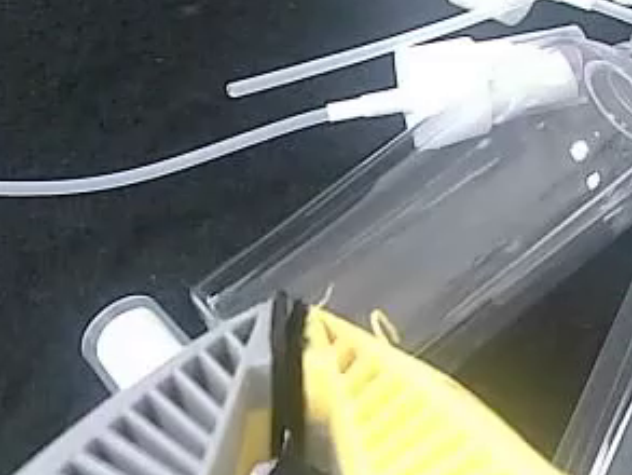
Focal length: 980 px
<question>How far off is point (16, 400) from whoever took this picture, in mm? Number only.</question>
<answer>214</answer>
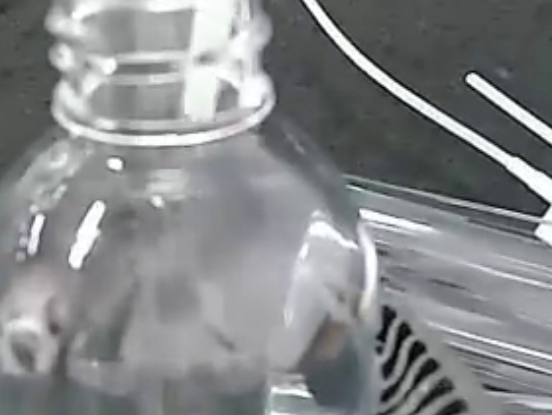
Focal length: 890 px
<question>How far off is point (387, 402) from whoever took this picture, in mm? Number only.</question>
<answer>132</answer>
